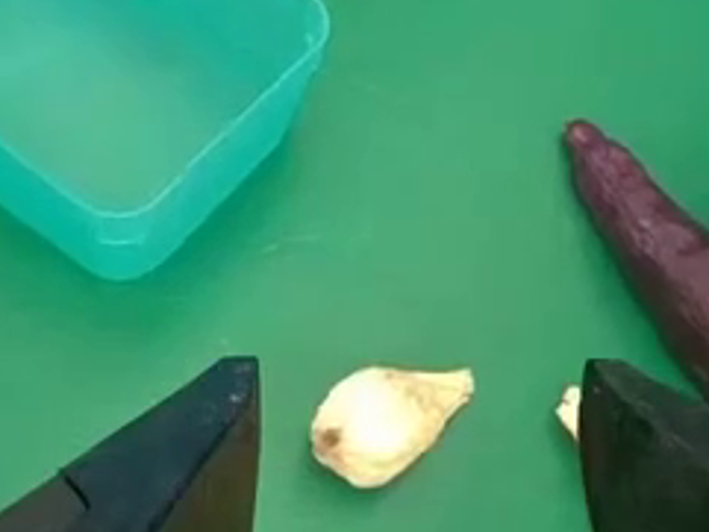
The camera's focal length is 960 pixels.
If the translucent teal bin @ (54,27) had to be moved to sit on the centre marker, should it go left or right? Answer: Right.
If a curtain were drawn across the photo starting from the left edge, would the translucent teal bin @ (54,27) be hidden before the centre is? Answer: Yes.
